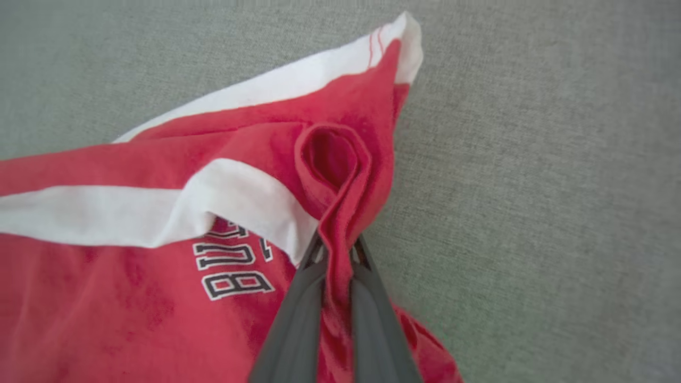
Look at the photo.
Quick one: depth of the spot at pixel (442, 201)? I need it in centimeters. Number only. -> 11
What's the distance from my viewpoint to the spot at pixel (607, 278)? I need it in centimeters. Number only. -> 9
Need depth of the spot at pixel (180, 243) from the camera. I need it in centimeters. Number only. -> 11
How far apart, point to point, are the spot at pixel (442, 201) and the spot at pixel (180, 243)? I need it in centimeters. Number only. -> 11
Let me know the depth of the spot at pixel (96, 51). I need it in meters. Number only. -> 0.17
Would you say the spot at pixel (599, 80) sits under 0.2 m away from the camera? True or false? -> true
